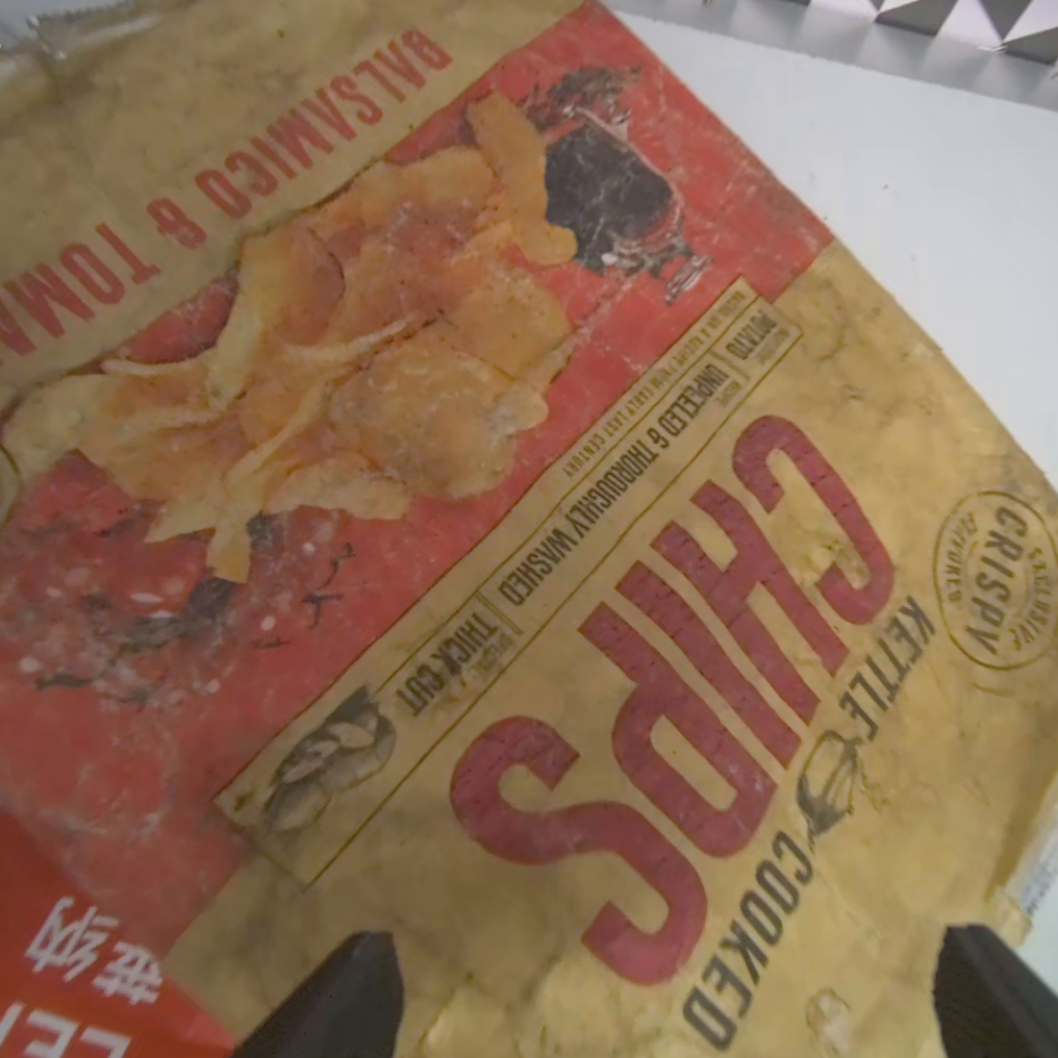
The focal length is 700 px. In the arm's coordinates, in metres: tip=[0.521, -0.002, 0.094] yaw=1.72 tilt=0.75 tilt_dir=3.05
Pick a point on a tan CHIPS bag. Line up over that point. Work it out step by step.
Tan CHIPS bag: at (280, 394)
Spot straight below the gripper: (564, 863)
Gap right in the picture ≈ -0.062 m
Gap up in the picture ≈ 0.088 m
Picture right, in the arm's axes = (cos(yaw), sin(yaw)) = (cos(1.72), sin(1.72)) = (-0.149, 0.989)
Picture up, in the arm's axes = (-sin(yaw), cos(yaw)) = (-0.989, -0.149)
Move = gap right × picture right + gap up × picture up = -0.062 × (-0.149, 0.989) + 0.088 × (-0.989, -0.149) = (-0.078, -0.074) m
Target = tip + move = (0.521, -0.002) + (-0.078, -0.074) = (0.443, -0.076) m
Distance to move = √((-0.078)² + (-0.074)²) = 0.108 m
Already lined up (within 0.02 m)? 0.108 ≥ 0.02, so no
